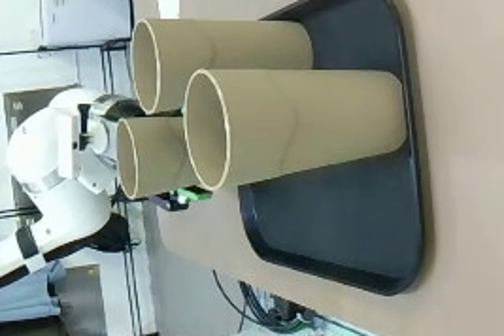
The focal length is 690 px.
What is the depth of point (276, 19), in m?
0.66
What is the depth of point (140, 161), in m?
0.68
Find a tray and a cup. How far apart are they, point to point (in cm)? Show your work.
Tray: at (344, 221), depth: about 62.1 cm
Cup: at (172, 50), depth: about 57.1 cm
Offset across the image: about 21.6 cm
Depth offset = 62.1 - 57.1 = 5.0 cm
Straight-line distance = sqrt(offset across the image^2 + depth offset^2) = sqrt(21.6^2 + 5.0^2) = 22.2 cm
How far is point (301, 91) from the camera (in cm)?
47.0
